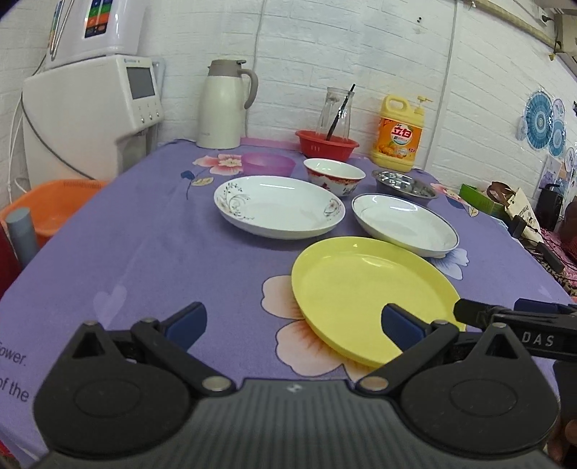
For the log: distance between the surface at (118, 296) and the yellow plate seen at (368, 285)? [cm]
24.7
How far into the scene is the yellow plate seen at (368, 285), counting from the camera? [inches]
10.8
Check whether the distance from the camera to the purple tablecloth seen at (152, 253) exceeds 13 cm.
yes
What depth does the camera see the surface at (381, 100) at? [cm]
77.3
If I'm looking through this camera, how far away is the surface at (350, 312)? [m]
0.235
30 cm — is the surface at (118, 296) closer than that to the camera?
yes
